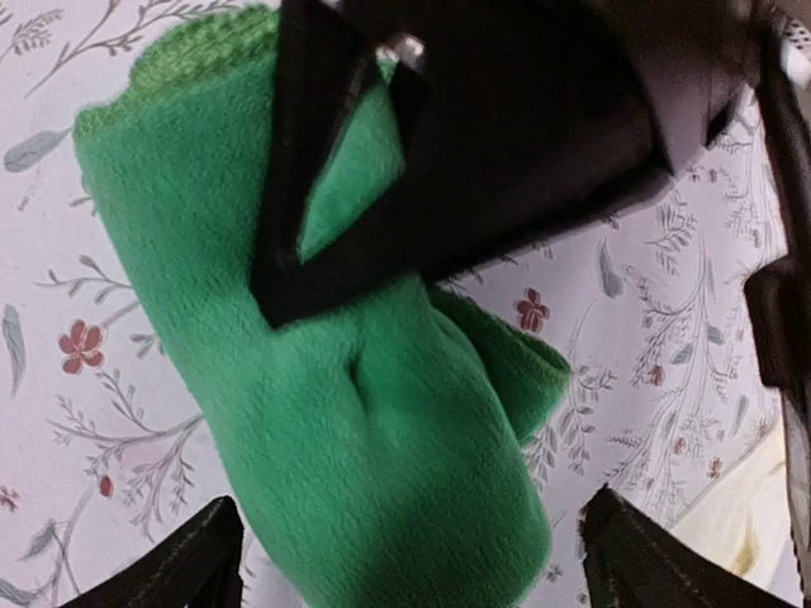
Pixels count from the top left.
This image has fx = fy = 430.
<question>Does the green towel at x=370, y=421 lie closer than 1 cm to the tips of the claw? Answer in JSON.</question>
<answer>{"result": false}</answer>
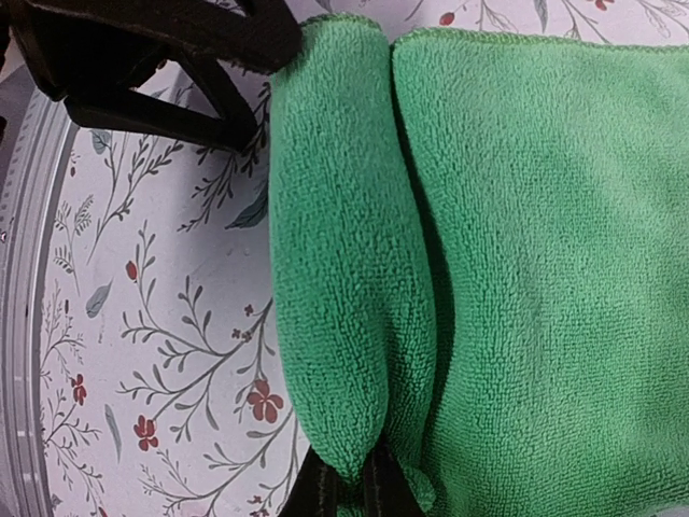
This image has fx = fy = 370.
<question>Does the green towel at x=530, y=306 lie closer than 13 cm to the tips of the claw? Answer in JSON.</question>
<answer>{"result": true}</answer>
